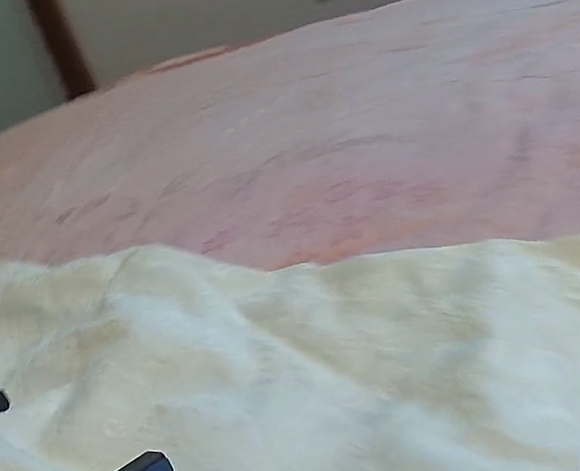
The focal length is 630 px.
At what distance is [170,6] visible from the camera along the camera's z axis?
1.678m

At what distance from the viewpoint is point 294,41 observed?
2.462 ft

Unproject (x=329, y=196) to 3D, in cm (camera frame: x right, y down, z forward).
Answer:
(2.3, -2.3, 36.9)

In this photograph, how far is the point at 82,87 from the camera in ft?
6.056

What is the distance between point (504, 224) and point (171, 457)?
0.585 ft

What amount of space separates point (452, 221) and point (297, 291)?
0.083 m

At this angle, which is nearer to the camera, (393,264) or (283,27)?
(393,264)

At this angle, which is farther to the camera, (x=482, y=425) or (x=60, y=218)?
(x=60, y=218)

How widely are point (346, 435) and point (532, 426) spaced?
0.063 meters

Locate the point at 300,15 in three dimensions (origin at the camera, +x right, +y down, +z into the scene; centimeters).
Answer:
(1.3, -57.9, 159.7)

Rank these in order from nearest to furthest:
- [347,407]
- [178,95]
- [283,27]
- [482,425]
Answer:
[482,425] < [347,407] < [178,95] < [283,27]

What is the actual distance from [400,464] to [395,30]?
548 millimetres

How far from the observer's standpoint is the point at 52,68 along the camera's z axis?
179.3 cm

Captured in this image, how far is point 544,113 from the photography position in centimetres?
36.3

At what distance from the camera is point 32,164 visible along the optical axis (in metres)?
0.718

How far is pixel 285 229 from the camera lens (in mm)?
353

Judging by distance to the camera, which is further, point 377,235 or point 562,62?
point 562,62

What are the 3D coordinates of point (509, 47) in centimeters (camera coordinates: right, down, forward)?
(17.5, -15.9, 48.5)

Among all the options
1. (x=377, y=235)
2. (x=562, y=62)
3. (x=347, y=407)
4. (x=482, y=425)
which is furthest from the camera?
(x=562, y=62)

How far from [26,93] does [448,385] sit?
1.727 meters

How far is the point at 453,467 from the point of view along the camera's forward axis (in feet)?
0.580

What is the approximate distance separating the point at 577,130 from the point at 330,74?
28.6 centimetres

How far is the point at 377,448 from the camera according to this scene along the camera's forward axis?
0.644 feet
